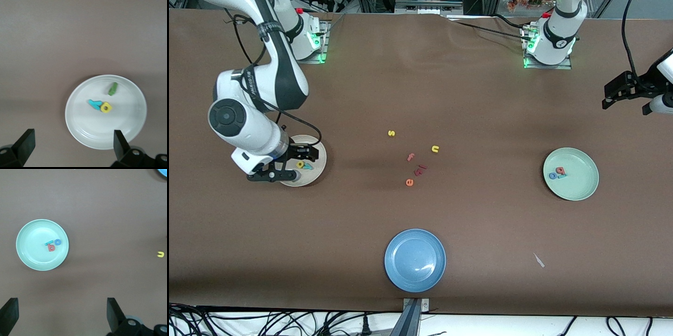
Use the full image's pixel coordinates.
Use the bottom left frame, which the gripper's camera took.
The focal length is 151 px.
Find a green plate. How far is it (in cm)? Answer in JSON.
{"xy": [30, 254], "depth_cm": 58.7}
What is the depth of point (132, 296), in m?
0.65
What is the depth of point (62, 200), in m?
0.58
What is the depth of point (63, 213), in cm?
58.5
